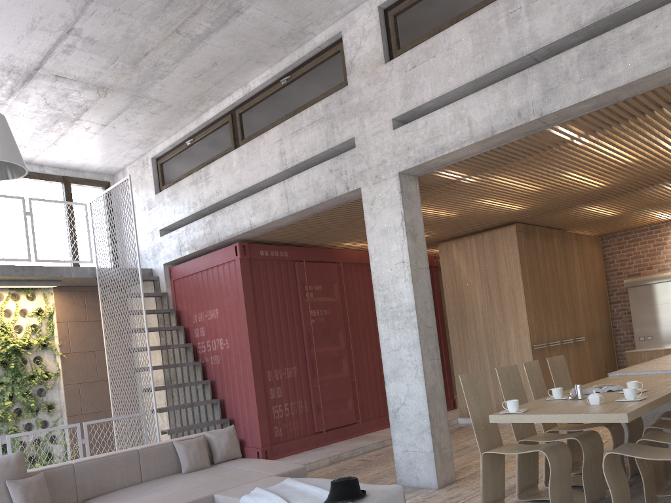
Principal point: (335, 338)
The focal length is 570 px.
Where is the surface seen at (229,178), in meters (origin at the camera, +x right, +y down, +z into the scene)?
(-1.45, -2.19, 7.89)

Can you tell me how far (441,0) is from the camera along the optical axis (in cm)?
553

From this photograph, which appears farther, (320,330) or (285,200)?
(320,330)

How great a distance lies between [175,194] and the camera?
29.1 feet

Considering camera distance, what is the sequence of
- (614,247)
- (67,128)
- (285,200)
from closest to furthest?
(285,200)
(67,128)
(614,247)

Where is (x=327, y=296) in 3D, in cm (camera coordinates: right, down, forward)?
(-12, -67, 921)

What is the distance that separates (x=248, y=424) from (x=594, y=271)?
7628mm

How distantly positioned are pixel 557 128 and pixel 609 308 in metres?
7.70

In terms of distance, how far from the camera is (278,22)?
6.23 metres

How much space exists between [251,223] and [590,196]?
481cm

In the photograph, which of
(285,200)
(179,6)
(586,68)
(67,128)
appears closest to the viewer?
(586,68)

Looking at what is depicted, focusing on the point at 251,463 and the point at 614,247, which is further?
the point at 614,247

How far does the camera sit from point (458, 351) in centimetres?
1006

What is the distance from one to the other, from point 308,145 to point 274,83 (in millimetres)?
1162

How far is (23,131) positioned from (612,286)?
36.2 ft

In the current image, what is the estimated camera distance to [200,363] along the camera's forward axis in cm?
870

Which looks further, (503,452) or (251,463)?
(251,463)

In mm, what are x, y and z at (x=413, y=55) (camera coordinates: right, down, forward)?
(772, -2782, 5666)

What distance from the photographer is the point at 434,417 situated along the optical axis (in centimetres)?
588

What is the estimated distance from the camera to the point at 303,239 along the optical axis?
867cm

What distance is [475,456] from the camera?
720cm

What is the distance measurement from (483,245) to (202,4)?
18.7ft

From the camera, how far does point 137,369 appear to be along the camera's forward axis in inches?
316
